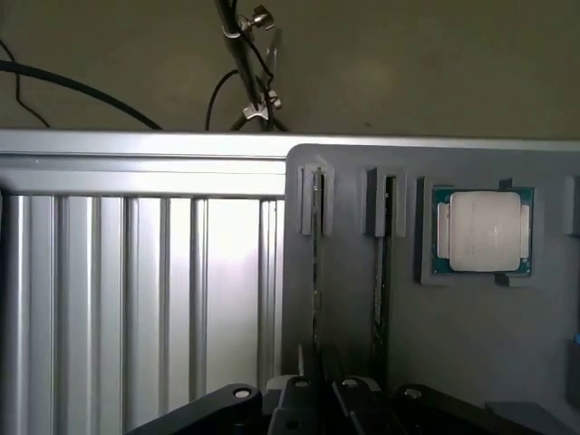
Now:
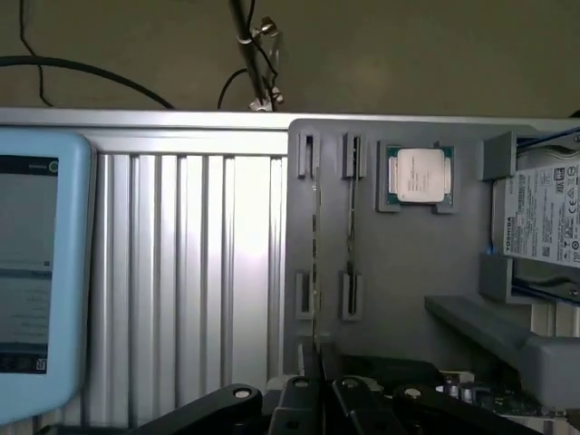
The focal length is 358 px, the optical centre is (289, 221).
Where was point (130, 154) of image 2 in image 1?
[56, 195]
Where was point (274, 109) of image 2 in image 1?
[270, 116]
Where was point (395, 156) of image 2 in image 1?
[447, 202]
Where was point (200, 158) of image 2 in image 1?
[158, 200]
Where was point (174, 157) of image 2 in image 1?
[120, 198]
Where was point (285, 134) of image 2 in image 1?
[282, 166]
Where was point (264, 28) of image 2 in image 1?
[256, 19]
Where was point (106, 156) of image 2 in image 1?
[20, 197]
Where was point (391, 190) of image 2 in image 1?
[439, 254]
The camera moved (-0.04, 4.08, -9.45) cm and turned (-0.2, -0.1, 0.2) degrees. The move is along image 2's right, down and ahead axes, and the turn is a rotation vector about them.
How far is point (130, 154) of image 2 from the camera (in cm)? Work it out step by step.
In image 1: (56, 195)
Lens distortion: small
Without the rotation = (56, 195) rotated by (0.2, 0.1, -0.2) degrees = (57, 195)
Disparity in x = 57 − 130 = -73 px
Pixels from centre = 57 − 289 = -232 px
Depth = (focal length × move right − pixels from centre × move ahead) / disparity = (358 × (-0.04) − (-232) × (-9.45)) / (-73) = (-14.32 − 2192.4) / (-73) = -2206.72 / (-73) = 30.2 cm
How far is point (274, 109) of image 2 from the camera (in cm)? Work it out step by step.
In image 1: (270, 116)
Lens distortion: small
Without the rotation = (270, 116) rotated by (0.2, 0.1, -0.2) degrees = (270, 115)
Disparity in y = 115 − 109 = 6 px, too small to triangulate
Depth by eye ≈ 77.7 cm
